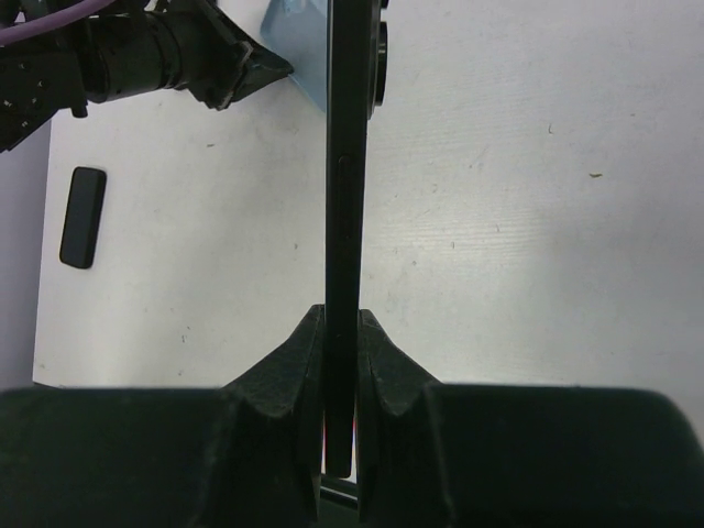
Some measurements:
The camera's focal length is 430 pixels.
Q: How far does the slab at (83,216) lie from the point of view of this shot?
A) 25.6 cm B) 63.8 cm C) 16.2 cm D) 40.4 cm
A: B
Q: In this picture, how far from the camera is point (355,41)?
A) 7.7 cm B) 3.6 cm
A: A
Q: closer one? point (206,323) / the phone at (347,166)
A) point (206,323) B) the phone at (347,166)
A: B
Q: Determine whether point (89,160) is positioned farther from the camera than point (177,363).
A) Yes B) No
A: A
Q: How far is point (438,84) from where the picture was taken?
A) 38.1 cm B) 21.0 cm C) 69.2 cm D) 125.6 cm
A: A
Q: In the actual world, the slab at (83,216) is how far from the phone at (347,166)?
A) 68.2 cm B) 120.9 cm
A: A
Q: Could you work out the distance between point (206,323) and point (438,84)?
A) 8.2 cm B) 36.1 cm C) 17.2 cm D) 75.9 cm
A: B
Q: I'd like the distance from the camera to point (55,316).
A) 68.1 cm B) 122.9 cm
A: A
